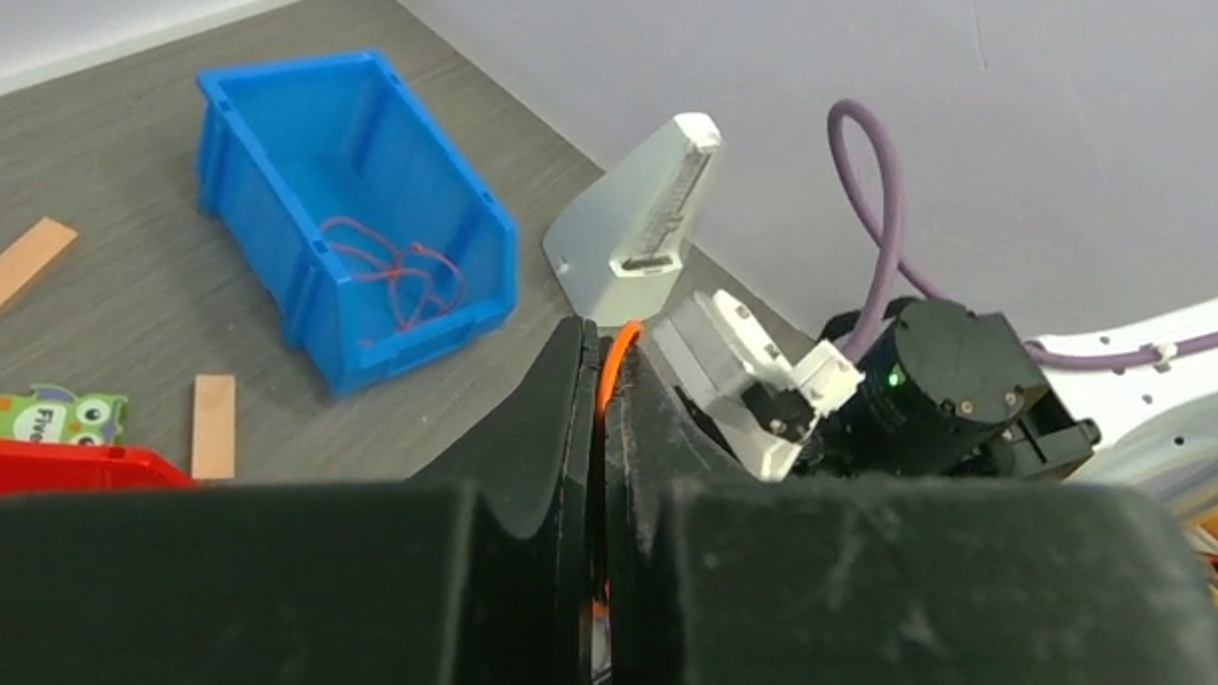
1. Real-world size check: the white metronome or the blue bin at pixel [325, 147], which is smaller?
[1] the blue bin
[2] the white metronome
2
2. Toward which side of the frame must the white metronome be moved to get to the wood block at pixel [41, 247]? Select left or right.
[1] right
[2] left
2
3. How do I get the white metronome at pixel [614, 243] to the location of the blue bin at pixel [325, 147]? Answer in camera directions: left/right, up/down, forward/back.
[1] left: 251 mm, then up: 84 mm, then forward: 10 mm
[2] left: 251 mm, then down: 84 mm, then forward: 10 mm
[3] right: 251 mm, then down: 84 mm, then forward: 10 mm
[4] right: 251 mm, then up: 84 mm, then forward: 10 mm
1
